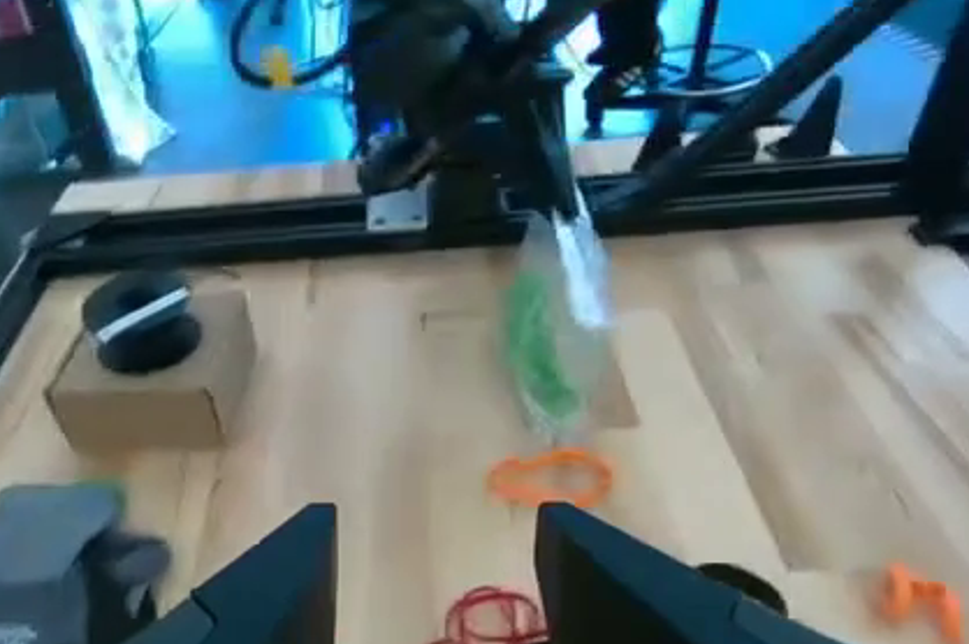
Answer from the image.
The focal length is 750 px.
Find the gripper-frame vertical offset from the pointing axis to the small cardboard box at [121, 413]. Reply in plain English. The TCP, moving up or down in the gripper frame to center on the small cardboard box at [121, 413], needs to go 103 mm down.
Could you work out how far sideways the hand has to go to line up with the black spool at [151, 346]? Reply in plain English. Centering the tool tip on the black spool at [151, 346] calls for a sideways translation of 147 mm left.
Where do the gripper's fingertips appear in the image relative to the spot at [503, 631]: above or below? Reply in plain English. In the image, the gripper's fingertips are above the spot at [503, 631].
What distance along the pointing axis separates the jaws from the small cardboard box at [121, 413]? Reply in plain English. Counting only the direction the gripper points, the small cardboard box is ahead of the jaw tips by 337 mm.
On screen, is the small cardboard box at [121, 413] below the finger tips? No.
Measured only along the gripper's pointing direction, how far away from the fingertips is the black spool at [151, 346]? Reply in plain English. The along-axis distance from the fingertips to the black spool at [151, 346] works out to 344 mm.
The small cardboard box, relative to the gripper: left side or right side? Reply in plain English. With the gripper as reference, the small cardboard box sits to the left.
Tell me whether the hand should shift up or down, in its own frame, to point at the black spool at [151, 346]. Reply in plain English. In the gripper frame, the vertical direction toward the black spool at [151, 346] is down.
